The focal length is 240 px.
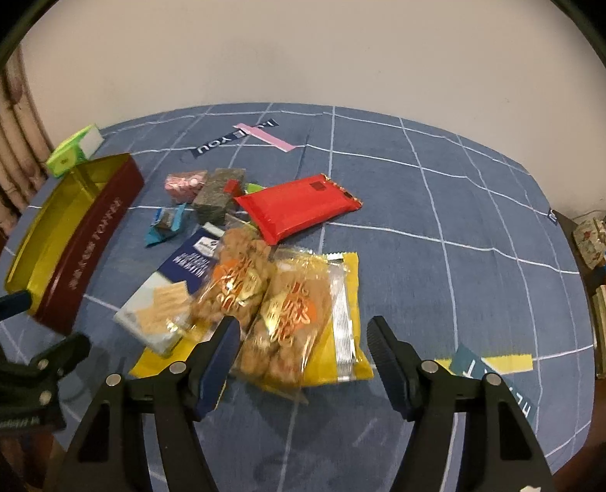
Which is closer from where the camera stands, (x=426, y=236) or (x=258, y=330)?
(x=258, y=330)

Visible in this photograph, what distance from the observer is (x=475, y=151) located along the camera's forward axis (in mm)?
337

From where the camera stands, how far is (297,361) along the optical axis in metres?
0.122

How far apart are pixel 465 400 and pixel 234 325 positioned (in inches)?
3.85

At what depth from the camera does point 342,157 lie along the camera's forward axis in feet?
0.941

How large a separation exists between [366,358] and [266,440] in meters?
0.088

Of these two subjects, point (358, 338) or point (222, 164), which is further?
point (222, 164)

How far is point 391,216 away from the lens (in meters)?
0.231

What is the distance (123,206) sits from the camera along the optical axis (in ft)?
0.760

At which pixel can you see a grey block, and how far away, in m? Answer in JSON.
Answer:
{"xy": [218, 195], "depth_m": 0.209}

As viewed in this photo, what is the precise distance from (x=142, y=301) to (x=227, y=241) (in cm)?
7.9

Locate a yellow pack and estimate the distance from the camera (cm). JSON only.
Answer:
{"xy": [347, 305], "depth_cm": 15.1}

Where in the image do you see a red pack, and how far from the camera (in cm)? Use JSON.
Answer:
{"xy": [301, 208], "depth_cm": 20.6}

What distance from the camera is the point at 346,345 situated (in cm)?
13.6

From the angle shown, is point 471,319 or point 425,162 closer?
point 471,319

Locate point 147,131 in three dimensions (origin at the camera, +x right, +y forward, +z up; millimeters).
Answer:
(-316, 368, 238)

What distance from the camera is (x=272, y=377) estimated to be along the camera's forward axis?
0.120 metres

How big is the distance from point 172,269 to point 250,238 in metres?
0.065

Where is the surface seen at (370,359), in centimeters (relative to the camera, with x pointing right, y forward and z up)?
(4.8, 15.2, -8.1)

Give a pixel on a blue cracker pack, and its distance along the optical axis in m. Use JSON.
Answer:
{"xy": [169, 289], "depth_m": 0.150}

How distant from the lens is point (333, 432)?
0.396ft
